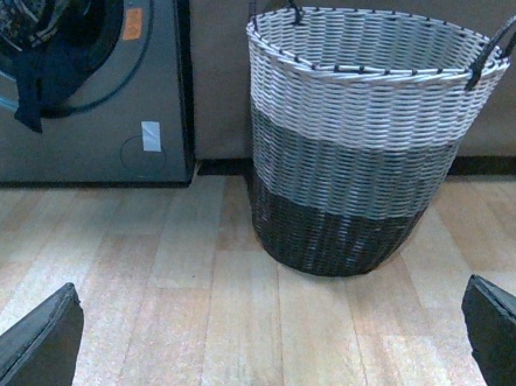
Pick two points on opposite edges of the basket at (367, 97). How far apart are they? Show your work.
Actual size ~ 52.7 cm
Edge pixels: (340, 275), (387, 12)
Size in pixels = sqrt((387 - 340)**2 + (275 - 12)**2) = 267 px
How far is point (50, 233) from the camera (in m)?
1.033
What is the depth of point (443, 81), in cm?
67.4
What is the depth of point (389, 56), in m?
0.940
